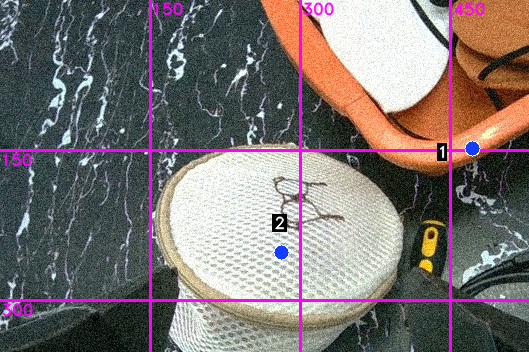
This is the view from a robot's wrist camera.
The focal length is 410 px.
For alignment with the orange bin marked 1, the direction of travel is right.
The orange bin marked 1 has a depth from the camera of 227 mm.
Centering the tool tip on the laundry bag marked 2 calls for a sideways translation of 7 mm left.
